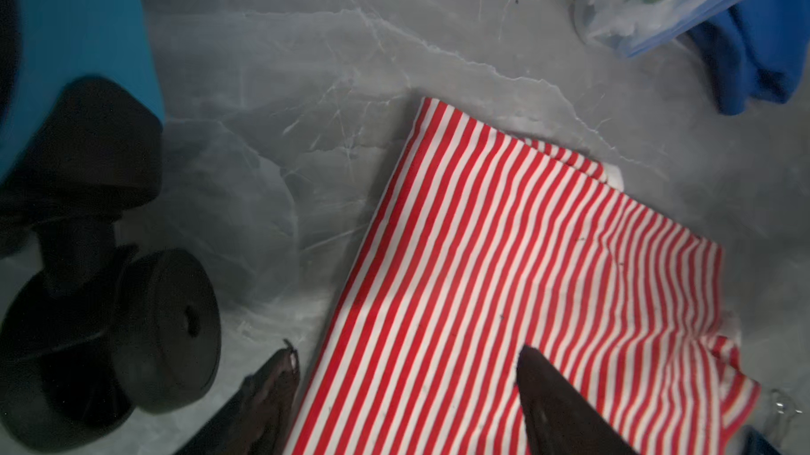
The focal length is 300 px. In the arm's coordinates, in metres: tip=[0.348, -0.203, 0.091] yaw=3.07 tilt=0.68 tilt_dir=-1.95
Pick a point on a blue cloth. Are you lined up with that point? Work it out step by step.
Blue cloth: at (752, 42)
Where the gripper would land if lowered straight down: (375, 320)
Gap right in the picture ≈ 0.299 m
Gap up in the picture ≈ 0.190 m
Picture right, in the arm's axes = (cos(yaw), sin(yaw)) = (cos(3.07), sin(3.07)) = (-0.997, 0.072)
Picture up, in the arm's axes = (-sin(yaw), cos(yaw)) = (-0.072, -0.997)
Move = gap right × picture right + gap up × picture up = 0.299 × (-0.997, 0.072) + 0.190 × (-0.072, -0.997) = (-0.312, -0.168) m
Goal = tip + move = (0.348, -0.203) + (-0.312, -0.168) = (0.036, -0.371) m
Distance to move = √((-0.312)² + (-0.168)²) = 0.354 m
Lined up (within 0.02 m)? 0.354 ≥ 0.02, so no
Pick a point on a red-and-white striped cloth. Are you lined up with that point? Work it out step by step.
Red-and-white striped cloth: at (508, 253)
Where the gripper would land if lowered straight down: (375, 320)
Gap right in the picture ≈ 0.081 m
Gap up in the picture ≈ 0.033 m
Picture right, in the arm's axes = (cos(yaw), sin(yaw)) = (cos(3.07), sin(3.07)) = (-0.997, 0.072)
Picture up, in the arm's axes = (-sin(yaw), cos(yaw)) = (-0.072, -0.997)
Move = gap right × picture right + gap up × picture up = 0.081 × (-0.997, 0.072) + 0.033 × (-0.072, -0.997) = (-0.083, -0.027) m
Goal = tip + move = (0.348, -0.203) + (-0.083, -0.027) = (0.265, -0.230) m
Distance to move = √((-0.083)² + (-0.027)²) = 0.087 m
Lined up (within 0.02 m)? 0.087 ≥ 0.02, so no
